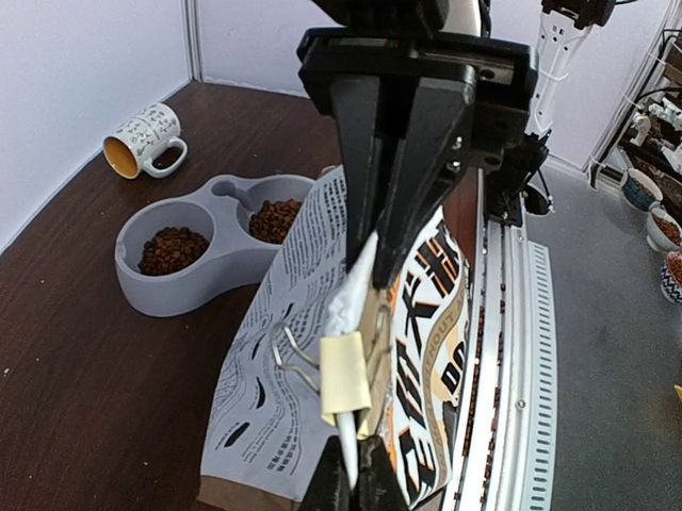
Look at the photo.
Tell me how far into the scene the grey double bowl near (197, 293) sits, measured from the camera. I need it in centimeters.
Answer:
The depth is 38.4 centimeters.
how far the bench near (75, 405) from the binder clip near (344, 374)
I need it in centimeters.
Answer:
38.9 centimeters
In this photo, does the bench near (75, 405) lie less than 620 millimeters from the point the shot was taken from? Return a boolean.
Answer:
True
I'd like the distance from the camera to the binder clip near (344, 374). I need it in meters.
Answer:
Close to 0.087 meters.
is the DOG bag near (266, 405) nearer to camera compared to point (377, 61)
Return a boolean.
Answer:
False
